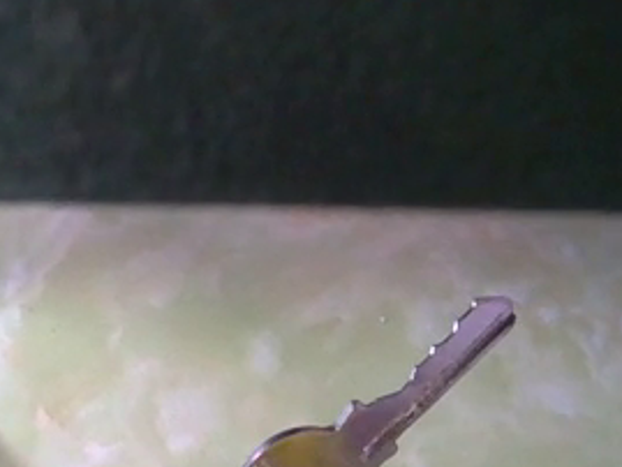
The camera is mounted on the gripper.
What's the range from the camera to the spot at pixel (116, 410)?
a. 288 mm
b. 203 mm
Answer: a
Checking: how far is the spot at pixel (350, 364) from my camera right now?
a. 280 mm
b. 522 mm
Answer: a
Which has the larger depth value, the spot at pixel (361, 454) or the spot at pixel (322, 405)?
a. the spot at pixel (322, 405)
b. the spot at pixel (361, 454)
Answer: a
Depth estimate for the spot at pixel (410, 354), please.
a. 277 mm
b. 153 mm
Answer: a
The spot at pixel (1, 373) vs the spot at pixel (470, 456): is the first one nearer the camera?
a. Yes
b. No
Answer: b
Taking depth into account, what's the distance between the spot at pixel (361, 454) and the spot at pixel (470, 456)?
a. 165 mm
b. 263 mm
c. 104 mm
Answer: a
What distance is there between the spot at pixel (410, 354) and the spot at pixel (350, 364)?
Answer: 19 mm
